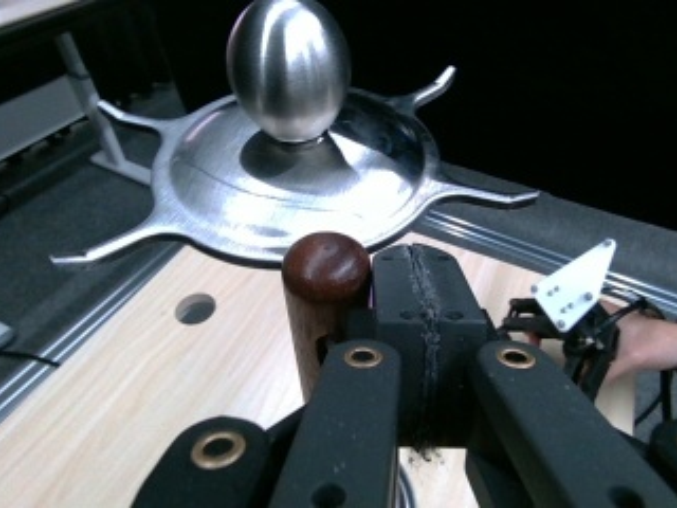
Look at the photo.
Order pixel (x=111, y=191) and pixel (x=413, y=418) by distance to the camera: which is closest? Pixel (x=413, y=418)
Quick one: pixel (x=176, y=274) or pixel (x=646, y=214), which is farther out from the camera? Pixel (x=646, y=214)
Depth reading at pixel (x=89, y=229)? 1.66 m
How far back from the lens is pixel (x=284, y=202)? 0.12 m
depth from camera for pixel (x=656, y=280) 1.42 m
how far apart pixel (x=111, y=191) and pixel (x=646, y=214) 1.88 m
